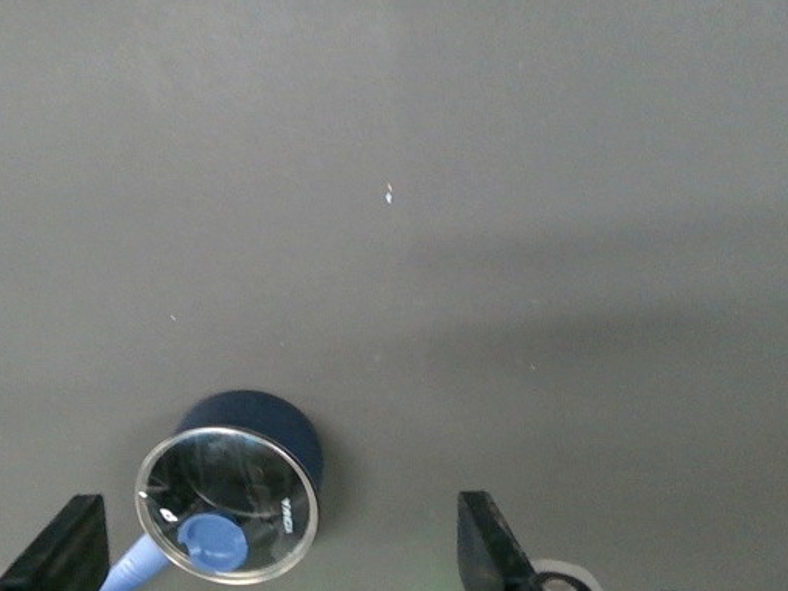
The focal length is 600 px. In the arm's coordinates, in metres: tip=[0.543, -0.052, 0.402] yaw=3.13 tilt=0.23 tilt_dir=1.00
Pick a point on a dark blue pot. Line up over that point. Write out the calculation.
Dark blue pot: pixel (237, 482)
Where the gripper would land: (364, 248)
Gap right in the picture ≈ -0.113 m
Gap up in the picture ≈ -0.205 m
Picture right, in the arm's axes = (cos(yaw), sin(yaw)) = (cos(3.13), sin(3.13)) = (-1.000, 0.012)
Picture up, in the arm's axes = (-sin(yaw), cos(yaw)) = (-0.012, -1.000)
Move = gap right · picture right + gap up · picture up = -0.113 · (-1.000, 0.012) + (-0.205) · (-0.012, -1.000) = (0.115, 0.204) m
New position = tip + move = (0.543, -0.052) + (0.115, 0.204) = (0.658, 0.152) m
Distance to move = √(0.115² + 0.204²) = 0.234 m
Lined up before moving (within 0.02 m)? 0.234 ≥ 0.02, so no
